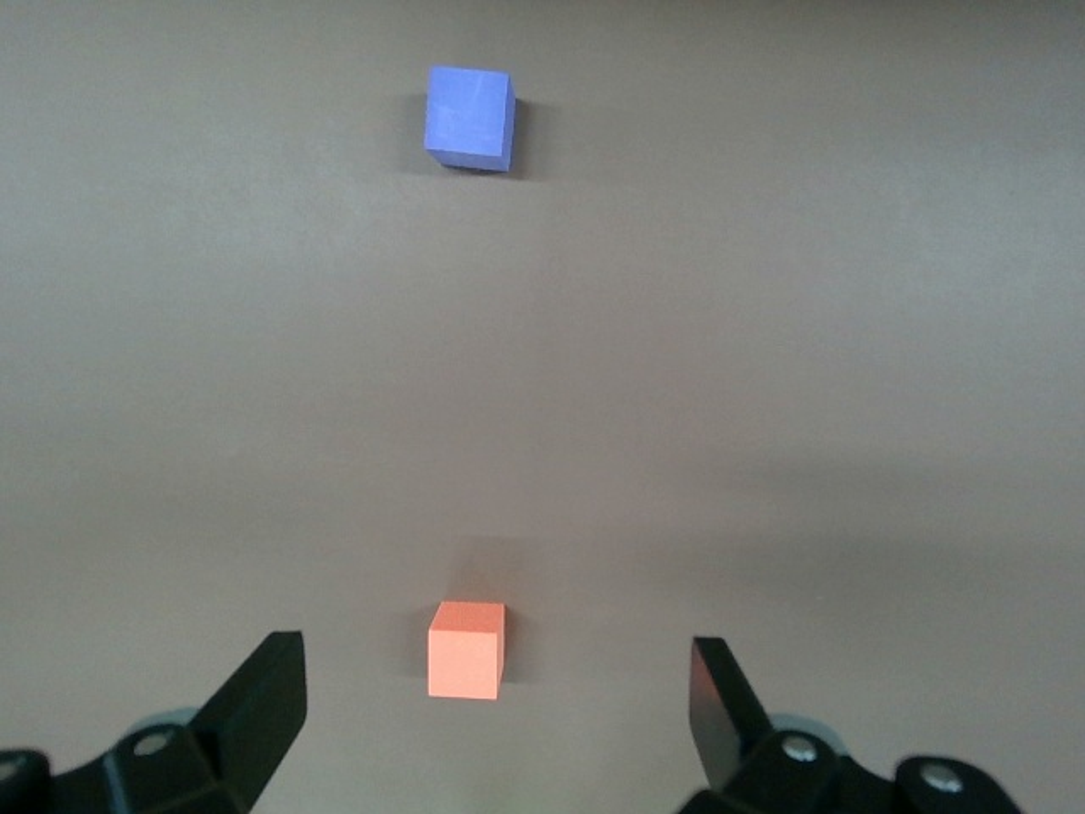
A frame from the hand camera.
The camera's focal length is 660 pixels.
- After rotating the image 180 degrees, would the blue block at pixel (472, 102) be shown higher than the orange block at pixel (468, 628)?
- No.
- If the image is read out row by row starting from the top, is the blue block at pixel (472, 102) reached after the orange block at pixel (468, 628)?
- No.
